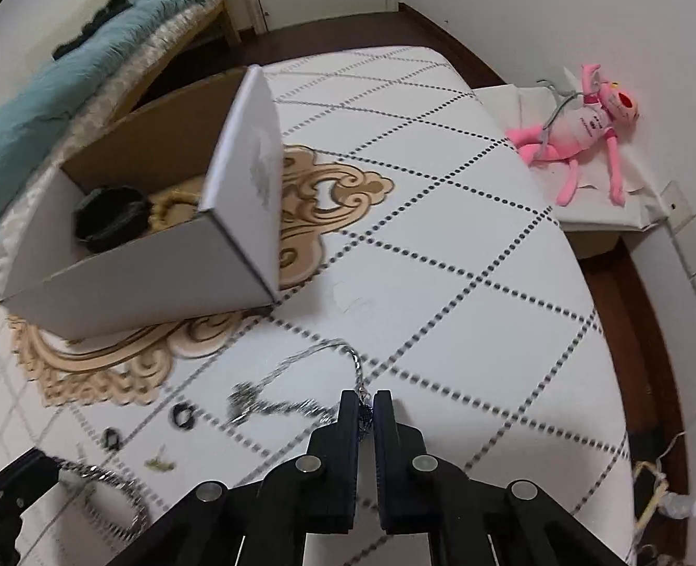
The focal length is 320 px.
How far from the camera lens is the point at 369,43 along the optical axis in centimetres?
127.5

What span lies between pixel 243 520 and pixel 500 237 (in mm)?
167

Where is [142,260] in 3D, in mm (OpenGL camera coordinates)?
(-80, 11, -107)

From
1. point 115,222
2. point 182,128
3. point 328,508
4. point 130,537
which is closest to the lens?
point 328,508

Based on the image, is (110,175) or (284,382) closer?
(284,382)

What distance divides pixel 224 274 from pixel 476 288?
11.5 centimetres

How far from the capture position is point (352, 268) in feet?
0.524

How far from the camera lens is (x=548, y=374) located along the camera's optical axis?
0.122m

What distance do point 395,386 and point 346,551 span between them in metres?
0.077

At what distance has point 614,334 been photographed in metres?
0.526

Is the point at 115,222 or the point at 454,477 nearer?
the point at 454,477

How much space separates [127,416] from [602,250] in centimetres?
78.2

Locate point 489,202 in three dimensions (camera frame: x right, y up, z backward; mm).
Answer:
(80, 48, -169)

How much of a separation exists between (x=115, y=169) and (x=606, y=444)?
349 millimetres

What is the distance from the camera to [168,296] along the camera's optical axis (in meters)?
0.135

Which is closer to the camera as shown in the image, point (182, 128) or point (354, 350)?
point (354, 350)

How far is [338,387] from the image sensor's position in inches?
5.26

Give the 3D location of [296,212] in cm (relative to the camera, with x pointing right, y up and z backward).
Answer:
(-3.0, 4.1, -18.2)

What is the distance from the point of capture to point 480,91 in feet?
2.023

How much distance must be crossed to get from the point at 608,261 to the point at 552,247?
0.679 metres

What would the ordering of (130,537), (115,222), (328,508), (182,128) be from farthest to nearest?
1. (115,222)
2. (182,128)
3. (130,537)
4. (328,508)

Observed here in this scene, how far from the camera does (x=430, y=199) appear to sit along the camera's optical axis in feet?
0.573

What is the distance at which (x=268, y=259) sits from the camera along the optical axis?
0.477 feet
